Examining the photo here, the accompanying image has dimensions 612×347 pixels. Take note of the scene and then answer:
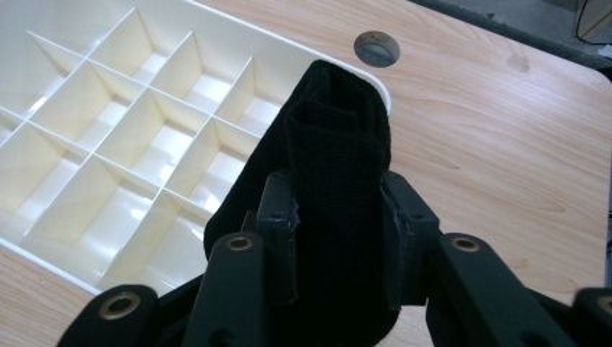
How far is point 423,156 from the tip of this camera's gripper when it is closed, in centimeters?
20.2

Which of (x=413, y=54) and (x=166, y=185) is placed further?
(x=413, y=54)

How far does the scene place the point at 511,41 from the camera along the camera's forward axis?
348mm

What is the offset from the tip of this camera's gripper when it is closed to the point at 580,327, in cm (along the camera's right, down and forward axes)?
(4.0, 1.9, -5.7)

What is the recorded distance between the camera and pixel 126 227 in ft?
0.805

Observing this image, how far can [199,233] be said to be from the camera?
0.811ft

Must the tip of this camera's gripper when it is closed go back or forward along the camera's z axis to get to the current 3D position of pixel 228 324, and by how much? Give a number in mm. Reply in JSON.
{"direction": "back", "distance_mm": 63}

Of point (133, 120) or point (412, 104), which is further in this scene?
point (412, 104)

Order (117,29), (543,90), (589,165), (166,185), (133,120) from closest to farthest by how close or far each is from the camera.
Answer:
(166,185) → (133,120) → (117,29) → (589,165) → (543,90)

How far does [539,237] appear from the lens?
0.868 ft

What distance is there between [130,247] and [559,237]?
0.338m

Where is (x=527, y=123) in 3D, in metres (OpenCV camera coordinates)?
(0.221, -0.050, 0.308)

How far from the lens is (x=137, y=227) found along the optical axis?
200mm

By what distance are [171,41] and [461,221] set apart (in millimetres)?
303

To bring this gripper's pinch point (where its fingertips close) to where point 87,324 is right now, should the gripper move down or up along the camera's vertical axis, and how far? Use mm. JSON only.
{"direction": "down", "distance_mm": 17}

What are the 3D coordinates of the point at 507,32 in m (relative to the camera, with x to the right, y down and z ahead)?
(0.786, -0.549, 1.203)

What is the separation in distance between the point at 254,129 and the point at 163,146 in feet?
0.263

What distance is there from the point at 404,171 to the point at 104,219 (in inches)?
9.97

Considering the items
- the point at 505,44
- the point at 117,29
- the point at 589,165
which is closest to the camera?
the point at 117,29

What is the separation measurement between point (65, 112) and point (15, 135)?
39 mm

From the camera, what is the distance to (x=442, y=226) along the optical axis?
0.862 ft

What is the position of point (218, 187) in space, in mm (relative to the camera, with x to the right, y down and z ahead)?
(-72, 11, 262)

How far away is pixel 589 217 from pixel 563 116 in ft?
0.345

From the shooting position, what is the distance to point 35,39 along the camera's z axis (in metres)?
0.257

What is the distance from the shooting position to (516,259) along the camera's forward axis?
257 millimetres

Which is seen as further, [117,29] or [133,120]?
[117,29]

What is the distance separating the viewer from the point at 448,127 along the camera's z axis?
11.82 inches
